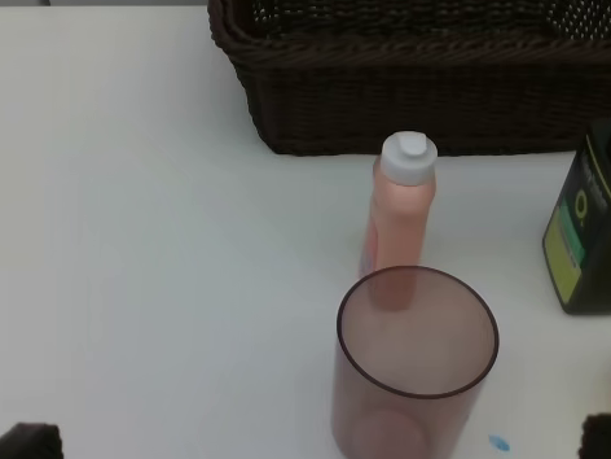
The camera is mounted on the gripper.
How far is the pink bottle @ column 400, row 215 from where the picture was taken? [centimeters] 40.3 cm.
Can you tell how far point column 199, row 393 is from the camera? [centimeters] 43.2 cm.
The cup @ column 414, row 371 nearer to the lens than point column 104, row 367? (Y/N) Y.
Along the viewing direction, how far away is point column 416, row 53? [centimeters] 48.0 cm.
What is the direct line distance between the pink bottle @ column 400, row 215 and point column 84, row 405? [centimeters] 19.9 cm.
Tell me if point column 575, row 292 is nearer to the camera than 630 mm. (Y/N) Y.
